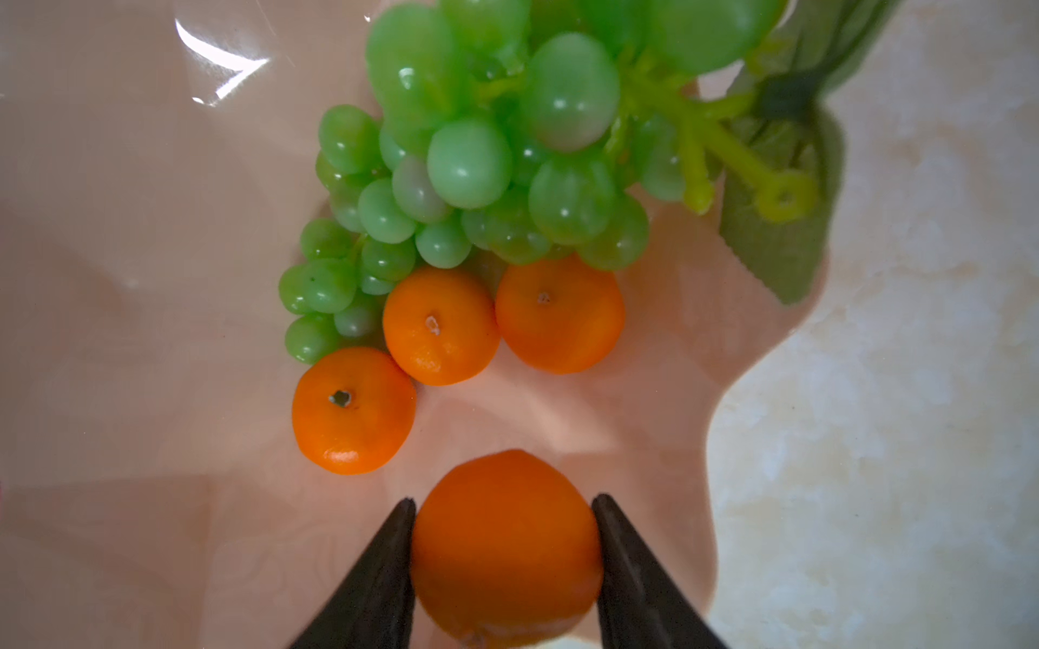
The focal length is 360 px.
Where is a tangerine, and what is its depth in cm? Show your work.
Position in the image: (506, 553)
Opposite edges: (411, 574), (597, 528)
Span in pixels = √((597 - 411)² + (574 - 528)²) = 192 px
Real span ≈ 4.0 cm
Depth = focal length × real span / span in pixels = 360 × 4.0 / 192 = 7.5 cm
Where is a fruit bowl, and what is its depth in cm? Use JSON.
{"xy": [171, 515], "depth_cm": 12.1}
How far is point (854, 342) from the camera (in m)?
0.171
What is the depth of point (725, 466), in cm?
17.0
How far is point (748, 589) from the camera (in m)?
0.171
